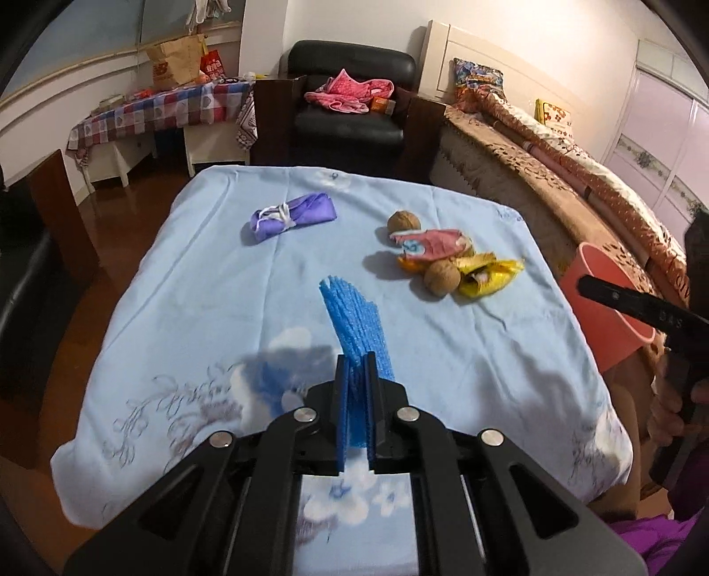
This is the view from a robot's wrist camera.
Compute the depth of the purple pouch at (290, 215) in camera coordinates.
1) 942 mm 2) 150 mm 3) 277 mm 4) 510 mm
3

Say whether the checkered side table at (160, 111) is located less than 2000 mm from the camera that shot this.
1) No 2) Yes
2

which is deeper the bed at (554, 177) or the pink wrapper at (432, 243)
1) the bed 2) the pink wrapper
1

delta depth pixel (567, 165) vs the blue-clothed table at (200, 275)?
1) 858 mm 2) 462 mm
2

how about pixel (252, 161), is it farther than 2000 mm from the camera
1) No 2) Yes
1

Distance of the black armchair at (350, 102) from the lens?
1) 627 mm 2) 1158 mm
2

